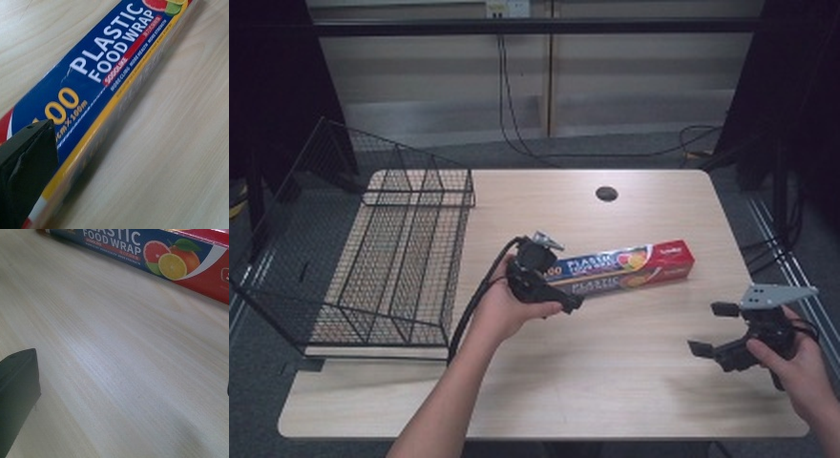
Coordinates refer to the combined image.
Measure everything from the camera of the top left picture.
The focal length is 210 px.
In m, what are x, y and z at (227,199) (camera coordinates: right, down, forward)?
(0.097, 0.073, 0.170)

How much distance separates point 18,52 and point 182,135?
17.7 cm

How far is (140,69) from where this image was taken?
16.9 cm

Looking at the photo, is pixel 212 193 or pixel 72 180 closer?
pixel 72 180

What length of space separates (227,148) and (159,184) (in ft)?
0.254

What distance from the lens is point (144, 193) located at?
166 mm

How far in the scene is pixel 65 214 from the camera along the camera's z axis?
155mm

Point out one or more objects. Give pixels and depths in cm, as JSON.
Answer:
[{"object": "blue panel", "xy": [116, 67], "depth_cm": 16.3}]

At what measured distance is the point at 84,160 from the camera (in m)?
0.151

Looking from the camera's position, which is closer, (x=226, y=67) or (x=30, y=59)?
(x=30, y=59)

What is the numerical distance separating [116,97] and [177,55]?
0.376 ft

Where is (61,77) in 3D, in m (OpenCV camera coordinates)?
(-0.038, -0.027, 0.154)

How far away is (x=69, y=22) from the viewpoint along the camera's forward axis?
0.230 metres

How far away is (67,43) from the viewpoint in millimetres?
218

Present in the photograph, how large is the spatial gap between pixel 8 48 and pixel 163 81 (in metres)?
0.157

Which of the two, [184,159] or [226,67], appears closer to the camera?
[184,159]

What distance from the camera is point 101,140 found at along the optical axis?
0.169 meters

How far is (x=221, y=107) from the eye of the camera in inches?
8.14
